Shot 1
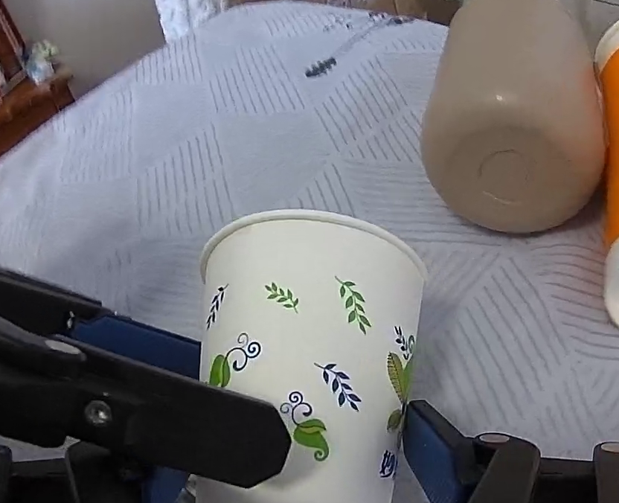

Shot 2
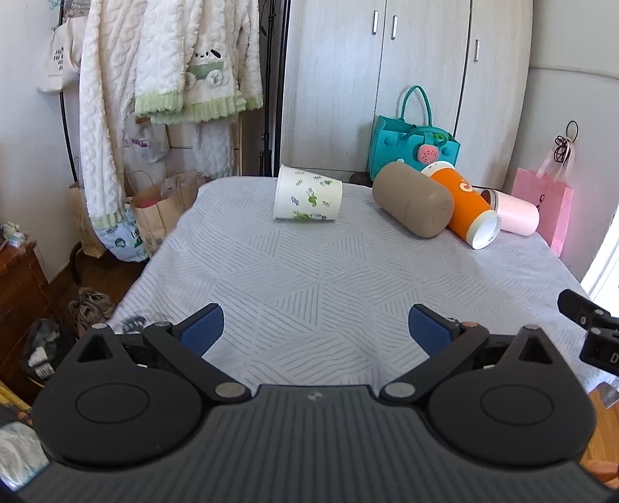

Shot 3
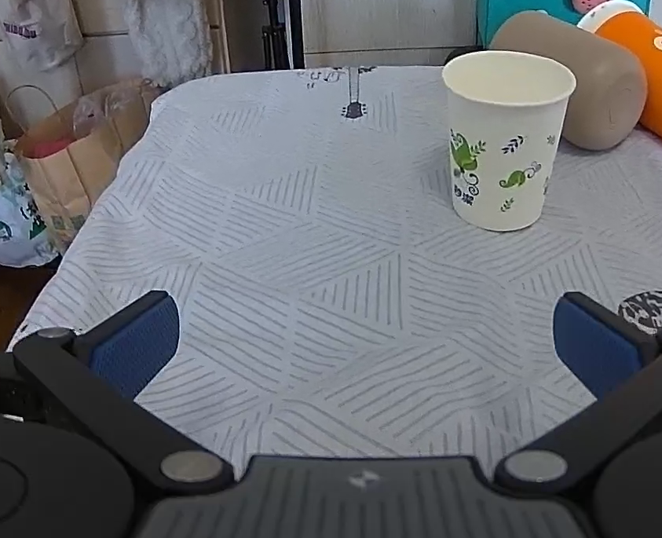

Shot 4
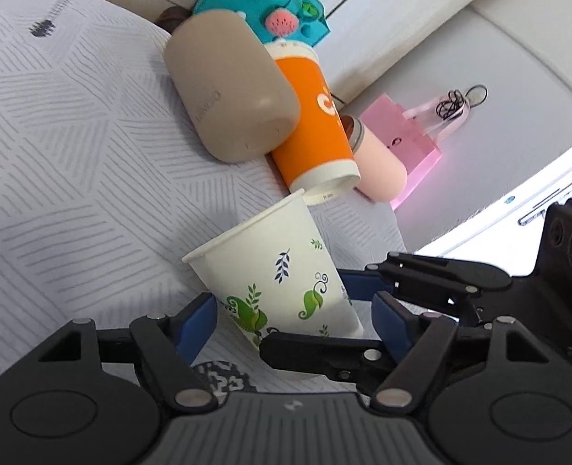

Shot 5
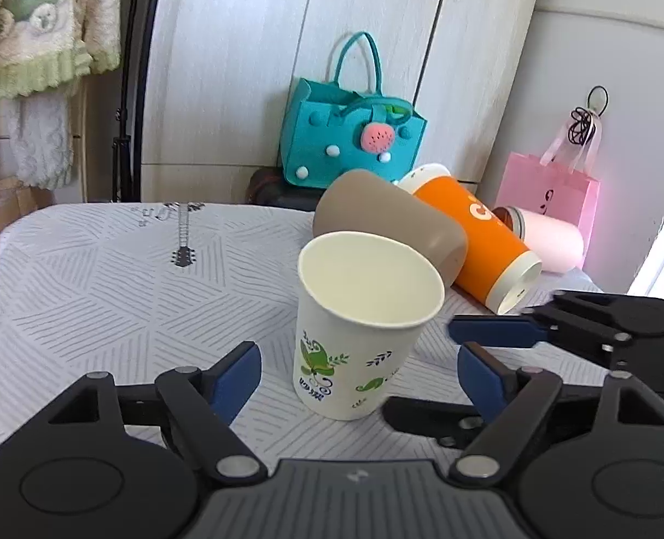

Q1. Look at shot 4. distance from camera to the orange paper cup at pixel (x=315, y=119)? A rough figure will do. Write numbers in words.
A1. twenty-six centimetres

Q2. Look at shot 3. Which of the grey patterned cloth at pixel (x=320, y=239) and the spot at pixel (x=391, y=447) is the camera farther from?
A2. the grey patterned cloth at pixel (x=320, y=239)

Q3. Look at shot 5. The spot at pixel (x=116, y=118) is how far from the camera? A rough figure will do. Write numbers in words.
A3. one hundred centimetres

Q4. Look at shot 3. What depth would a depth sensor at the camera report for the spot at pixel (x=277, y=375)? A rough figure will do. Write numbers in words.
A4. twenty-four centimetres

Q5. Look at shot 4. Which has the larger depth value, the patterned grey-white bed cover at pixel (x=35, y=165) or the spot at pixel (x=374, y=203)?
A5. the spot at pixel (x=374, y=203)

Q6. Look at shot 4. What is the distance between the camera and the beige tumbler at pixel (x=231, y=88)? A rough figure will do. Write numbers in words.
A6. twenty centimetres

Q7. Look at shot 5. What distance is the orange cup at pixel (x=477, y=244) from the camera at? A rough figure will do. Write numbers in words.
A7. thirty-one centimetres

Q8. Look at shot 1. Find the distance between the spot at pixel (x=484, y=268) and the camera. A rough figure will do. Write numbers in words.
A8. twenty-two centimetres

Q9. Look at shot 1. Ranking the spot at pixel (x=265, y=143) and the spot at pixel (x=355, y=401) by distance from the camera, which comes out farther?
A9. the spot at pixel (x=265, y=143)

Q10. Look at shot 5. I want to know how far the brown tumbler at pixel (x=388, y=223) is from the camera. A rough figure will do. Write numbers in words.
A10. twenty-eight centimetres

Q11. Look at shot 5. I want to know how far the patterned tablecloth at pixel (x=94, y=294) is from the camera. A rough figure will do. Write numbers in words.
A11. twenty-four centimetres

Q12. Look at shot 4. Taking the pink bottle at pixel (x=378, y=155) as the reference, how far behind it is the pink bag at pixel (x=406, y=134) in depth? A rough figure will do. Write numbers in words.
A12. fifty-nine centimetres

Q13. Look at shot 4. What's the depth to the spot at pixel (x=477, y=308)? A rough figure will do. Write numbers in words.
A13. sixteen centimetres

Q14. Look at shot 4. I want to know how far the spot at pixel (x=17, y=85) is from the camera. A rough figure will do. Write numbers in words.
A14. fourteen centimetres

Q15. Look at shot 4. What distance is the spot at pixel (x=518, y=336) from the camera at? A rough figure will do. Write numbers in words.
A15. eight centimetres

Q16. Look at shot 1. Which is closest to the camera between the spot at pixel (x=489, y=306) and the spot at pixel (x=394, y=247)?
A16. the spot at pixel (x=394, y=247)

